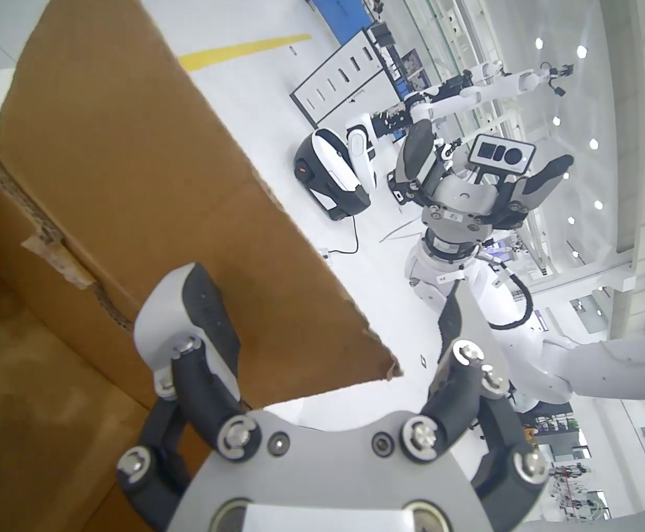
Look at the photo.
**Question:** What's the z-distance of the point at (580, 332) from the camera, in feet?
**Answer:** 17.7 feet.

**Question:** Need depth of the point at (436, 105) from the camera. (Unit: feet)
**Answer:** 4.7 feet.

**Question:** How much distance separates the camera from the point at (427, 242), in feet?
**Answer:** 1.1 feet.

**Question:** How far away does the point at (512, 149) sit from the point where this was shot, in feet?
**Answer:** 0.9 feet.

**Question:** Checking: how far is the point at (293, 2) from the point at (317, 459), in feet?
**Answer:** 18.6 feet.

**Question:** Depth to the point at (350, 219), please. (Unit: feet)
**Answer:** 8.0 feet.

**Question:** Checking: how far is the point at (317, 459) from my camera right now, in feet?
**Answer:** 0.2 feet.

